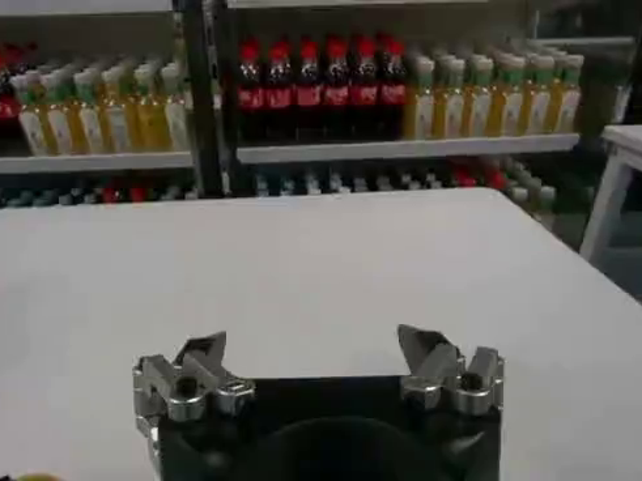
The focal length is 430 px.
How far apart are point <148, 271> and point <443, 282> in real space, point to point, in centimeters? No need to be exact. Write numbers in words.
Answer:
thirty-one centimetres
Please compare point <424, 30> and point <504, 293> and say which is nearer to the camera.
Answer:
point <504, 293>
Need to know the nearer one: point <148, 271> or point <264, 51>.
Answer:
point <148, 271>
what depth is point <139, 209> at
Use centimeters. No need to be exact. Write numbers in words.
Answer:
sixty-one centimetres
